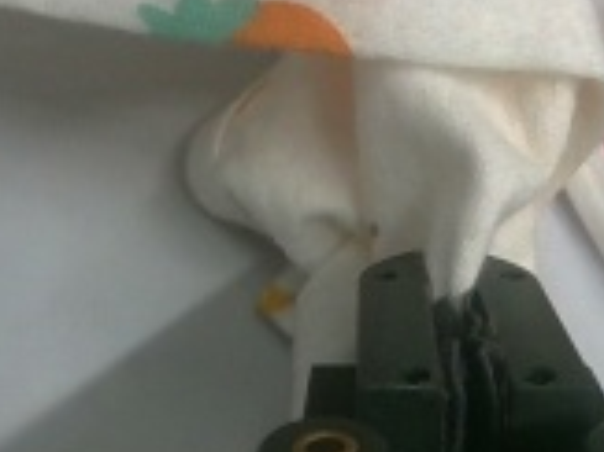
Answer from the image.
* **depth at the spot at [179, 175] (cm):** 13.8
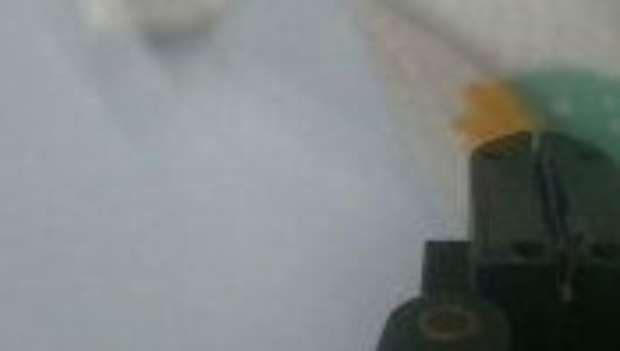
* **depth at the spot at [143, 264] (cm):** 13.6
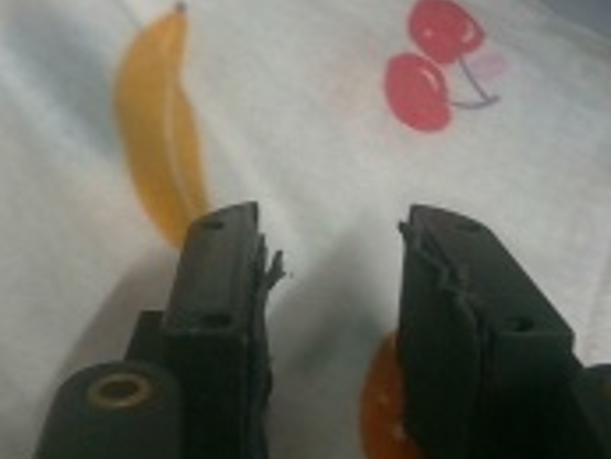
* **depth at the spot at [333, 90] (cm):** 14.2
